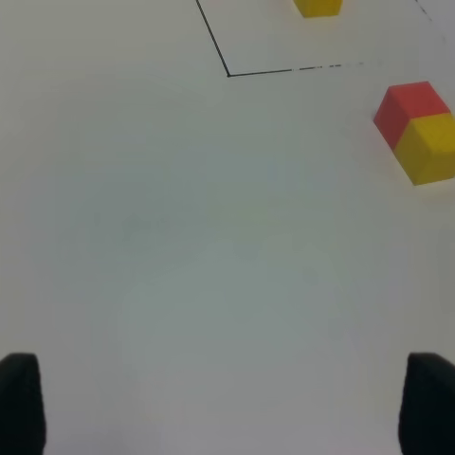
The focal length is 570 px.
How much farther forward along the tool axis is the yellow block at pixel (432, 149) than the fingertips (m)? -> 0.322 m
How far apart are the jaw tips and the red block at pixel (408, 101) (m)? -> 0.395 m
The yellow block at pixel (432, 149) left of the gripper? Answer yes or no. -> no
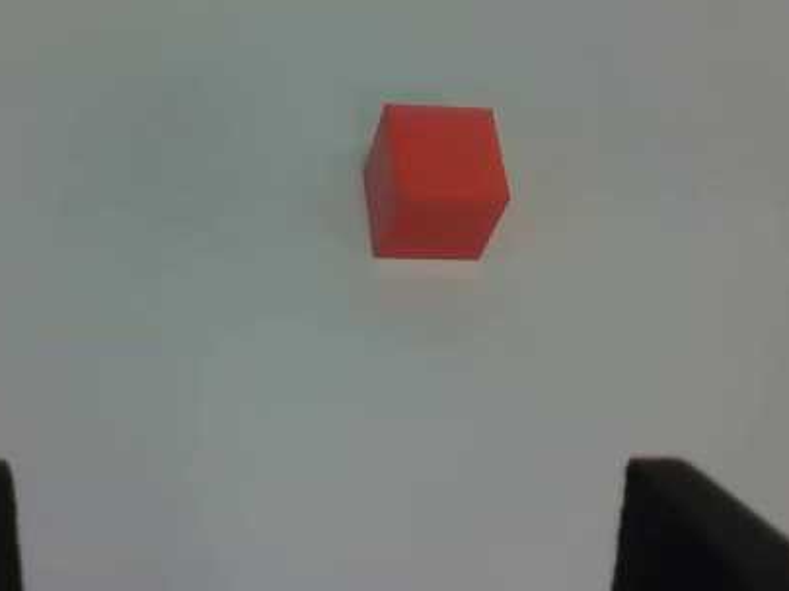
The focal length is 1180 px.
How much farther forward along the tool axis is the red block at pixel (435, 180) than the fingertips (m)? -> 0.250 m
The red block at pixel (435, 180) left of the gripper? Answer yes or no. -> no
